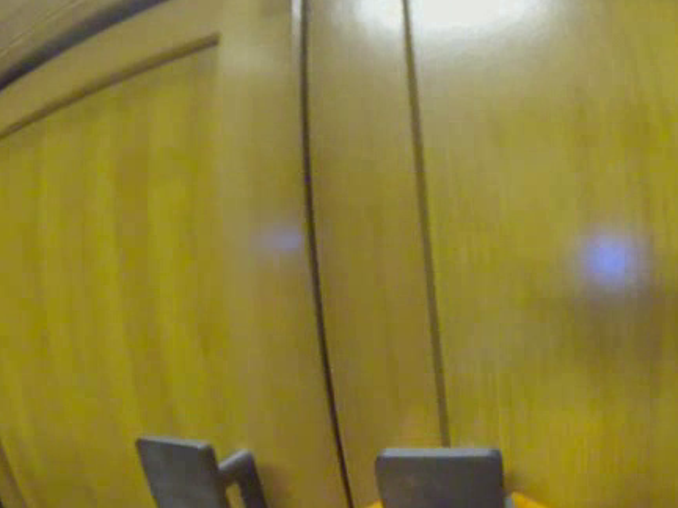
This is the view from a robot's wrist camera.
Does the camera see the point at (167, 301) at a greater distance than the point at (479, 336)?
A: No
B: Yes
B

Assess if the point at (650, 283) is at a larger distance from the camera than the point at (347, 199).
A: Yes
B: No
B

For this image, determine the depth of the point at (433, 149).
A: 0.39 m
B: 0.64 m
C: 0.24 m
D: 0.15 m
D

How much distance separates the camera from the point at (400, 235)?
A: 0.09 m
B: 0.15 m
B

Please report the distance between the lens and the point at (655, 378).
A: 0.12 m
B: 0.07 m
A

